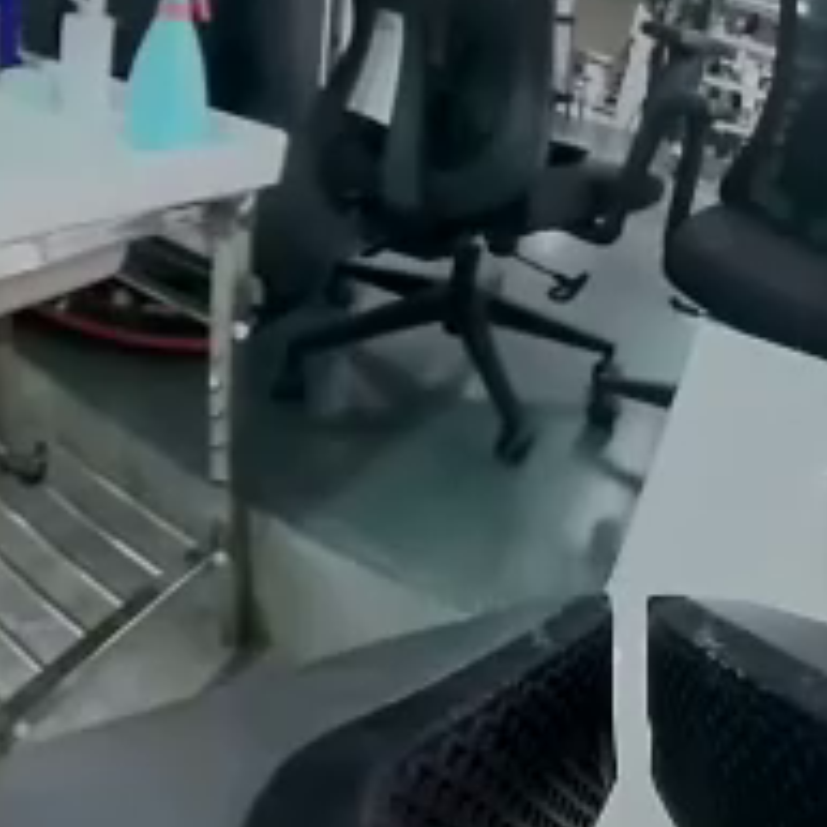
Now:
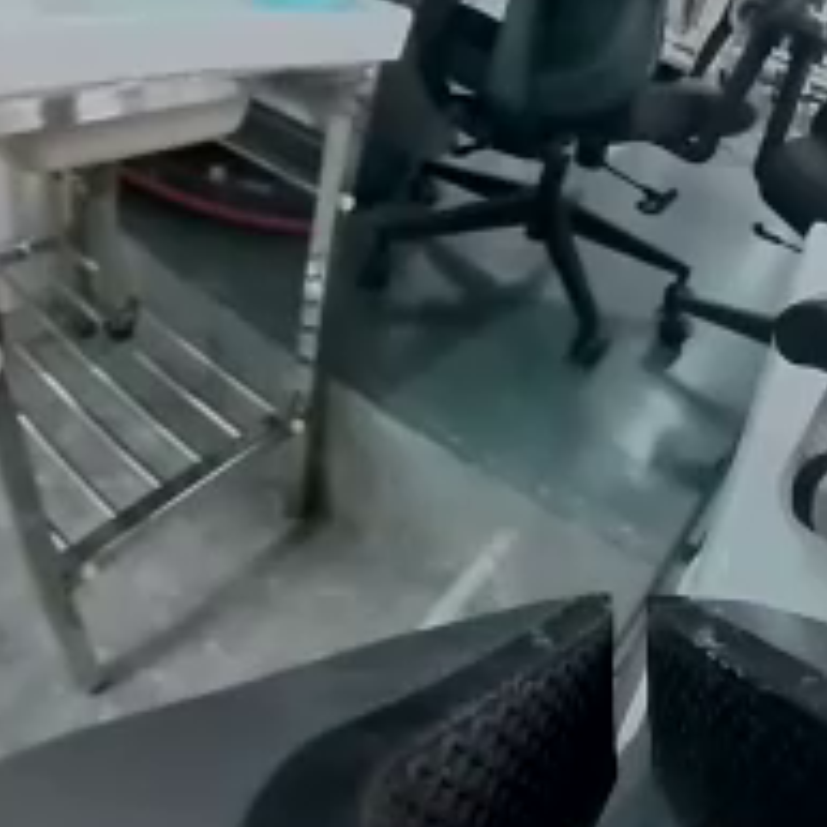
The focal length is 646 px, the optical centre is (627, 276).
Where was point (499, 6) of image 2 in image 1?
[385, 110]
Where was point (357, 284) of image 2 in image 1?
[273, 401]
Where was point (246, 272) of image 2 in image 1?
[159, 396]
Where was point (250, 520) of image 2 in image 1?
[188, 653]
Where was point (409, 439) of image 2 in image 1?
[333, 562]
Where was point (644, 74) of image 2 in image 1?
[539, 163]
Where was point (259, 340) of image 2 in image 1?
[174, 470]
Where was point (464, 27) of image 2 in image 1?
[354, 132]
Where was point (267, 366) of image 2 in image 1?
[185, 497]
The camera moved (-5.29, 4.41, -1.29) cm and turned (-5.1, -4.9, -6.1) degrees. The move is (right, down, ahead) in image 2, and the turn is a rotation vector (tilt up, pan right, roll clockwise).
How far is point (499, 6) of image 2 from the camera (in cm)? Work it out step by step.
Same point in image 1: (385, 110)
Lens distortion: too large to triangulate
Depth ≈ 89.5 cm
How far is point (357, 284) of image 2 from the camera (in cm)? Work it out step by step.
Same point in image 1: (273, 401)
Lens distortion: too large to triangulate
Depth ≈ 109.3 cm
